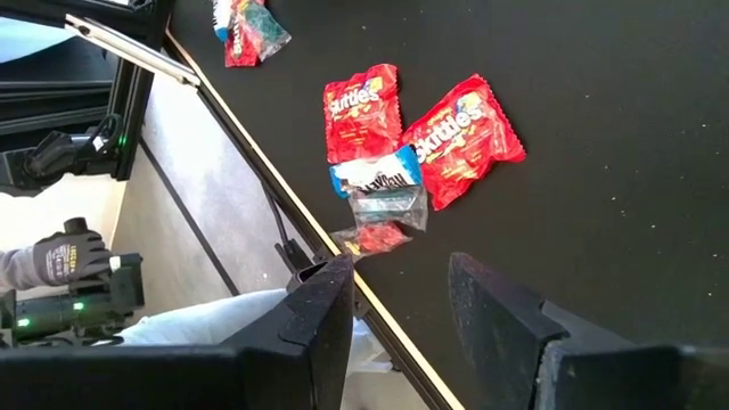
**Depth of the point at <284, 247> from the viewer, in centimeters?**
36.5 centimeters.

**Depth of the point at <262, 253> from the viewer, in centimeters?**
184.6 centimeters.

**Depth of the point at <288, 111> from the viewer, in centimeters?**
38.1 centimeters.

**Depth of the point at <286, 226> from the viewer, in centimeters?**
39.6 centimeters.

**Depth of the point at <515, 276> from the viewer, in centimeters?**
26.7 centimeters.

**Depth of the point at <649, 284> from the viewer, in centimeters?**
21.9 centimeters.

